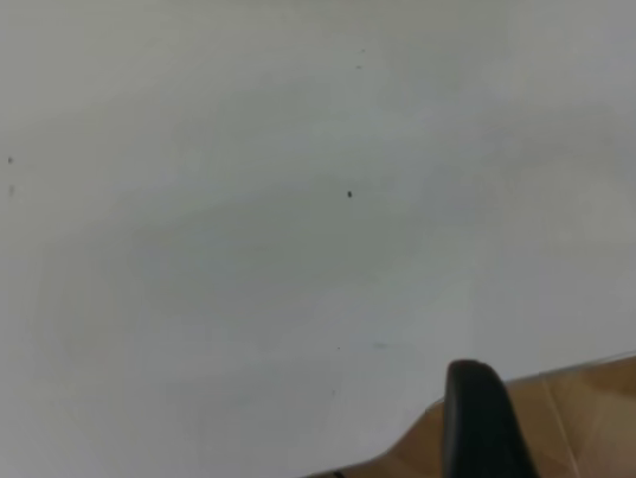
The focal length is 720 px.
1. The point at (68, 84) is how far from the camera? Answer in centimetres. No need to be exact.
It's 45cm away.
2. Estimate how far from the lens the point at (370, 125) is. Answer in centimetres. No need to be exact.
Its depth is about 44cm.
3. Along the viewing direction, how far away is the point at (312, 6)? Answer in centimetres. No need to be exact.
I'd say 47cm.
4. Tell me the distance between the point at (30, 147) and the point at (238, 222). Answer in centimetres. No need to be exact.
The distance is about 13cm.
5. What's the distance between the point at (448, 118) and the point at (336, 91)? Answer in centimetres. No need to be exact.
About 7cm, straight-line.
6. What depth does the camera see the point at (238, 222) at? Answer in centimetres. No need to be exact.
Maybe 41cm.
